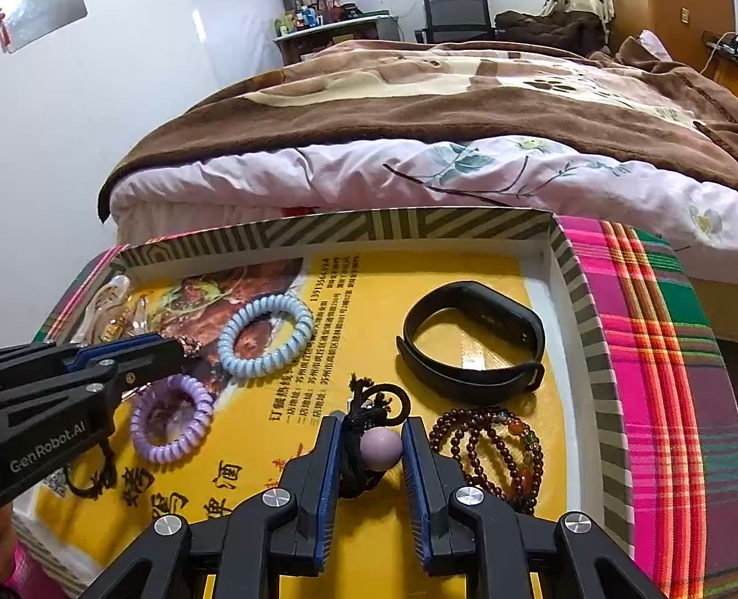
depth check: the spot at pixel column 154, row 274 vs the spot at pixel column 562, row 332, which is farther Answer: spot at pixel column 154, row 274
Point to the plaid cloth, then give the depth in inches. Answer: column 673, row 385, 4.9in
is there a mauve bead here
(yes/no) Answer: yes
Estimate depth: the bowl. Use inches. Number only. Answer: not in this picture
